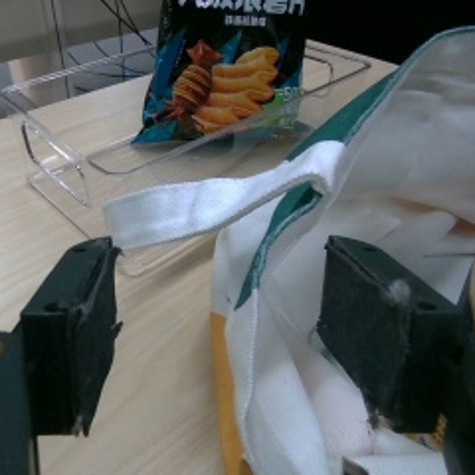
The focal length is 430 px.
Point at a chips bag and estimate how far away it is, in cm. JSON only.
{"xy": [230, 42], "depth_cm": 32.3}
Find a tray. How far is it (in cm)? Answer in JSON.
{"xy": [88, 167], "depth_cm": 23.5}
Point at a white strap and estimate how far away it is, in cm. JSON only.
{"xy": [167, 212], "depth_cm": 16.4}
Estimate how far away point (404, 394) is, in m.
0.07
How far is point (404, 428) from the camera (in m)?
0.07
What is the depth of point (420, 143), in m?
0.25
